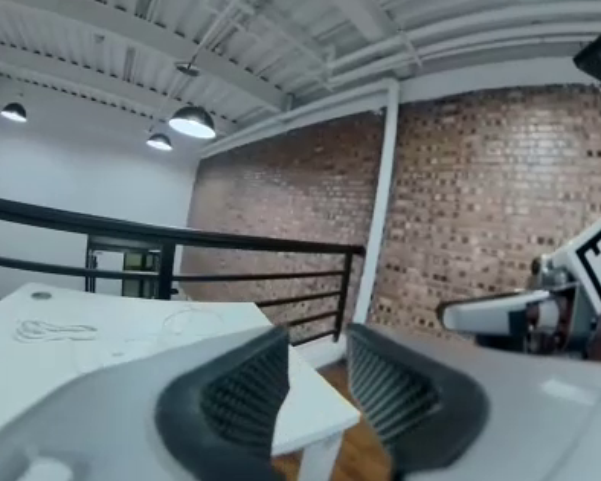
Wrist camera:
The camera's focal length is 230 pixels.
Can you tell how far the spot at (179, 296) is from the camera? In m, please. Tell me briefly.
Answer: Close to 4.82 meters.
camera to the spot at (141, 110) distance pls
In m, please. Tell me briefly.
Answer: 3.83 meters from the camera.
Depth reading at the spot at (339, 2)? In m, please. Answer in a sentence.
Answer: It's 1.07 meters away.
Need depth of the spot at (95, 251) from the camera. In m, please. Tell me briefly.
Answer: Around 4.09 meters.
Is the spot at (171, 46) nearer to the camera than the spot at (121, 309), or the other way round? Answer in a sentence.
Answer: The spot at (121, 309) is closer.
